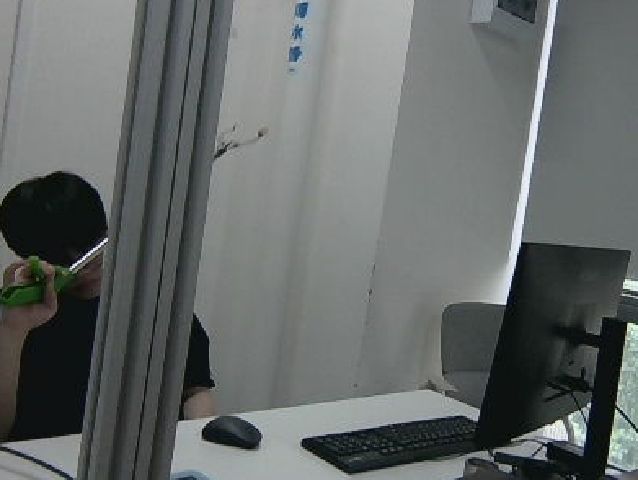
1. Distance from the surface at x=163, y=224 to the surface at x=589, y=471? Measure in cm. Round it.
74 cm
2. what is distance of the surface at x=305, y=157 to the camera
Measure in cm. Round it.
It's about 269 cm away.
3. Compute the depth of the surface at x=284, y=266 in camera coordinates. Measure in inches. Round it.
It's 107 in away.
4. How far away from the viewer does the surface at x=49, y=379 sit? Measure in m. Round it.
Maybe 1.43 m.
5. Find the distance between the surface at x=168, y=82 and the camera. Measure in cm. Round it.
Its depth is about 56 cm.
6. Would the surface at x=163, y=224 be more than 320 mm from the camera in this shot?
yes
